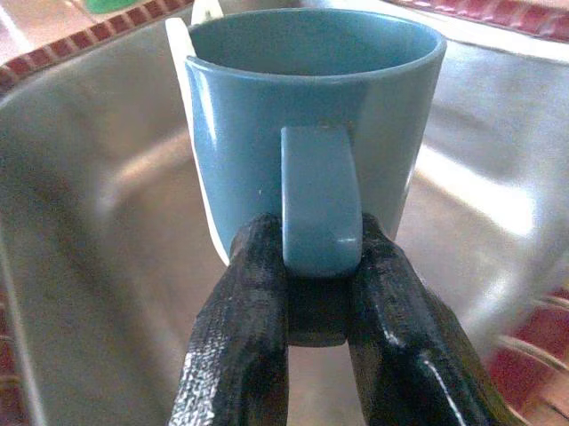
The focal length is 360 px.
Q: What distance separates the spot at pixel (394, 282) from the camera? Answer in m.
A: About 0.066 metres
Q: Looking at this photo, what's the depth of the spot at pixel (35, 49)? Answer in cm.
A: About 31.3 centimetres
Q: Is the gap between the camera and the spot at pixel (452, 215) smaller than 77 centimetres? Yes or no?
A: Yes
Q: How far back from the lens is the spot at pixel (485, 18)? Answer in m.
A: About 0.233 metres
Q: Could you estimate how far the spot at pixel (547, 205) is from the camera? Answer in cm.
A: About 23.7 centimetres
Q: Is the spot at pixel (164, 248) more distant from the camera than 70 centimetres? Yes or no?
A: No
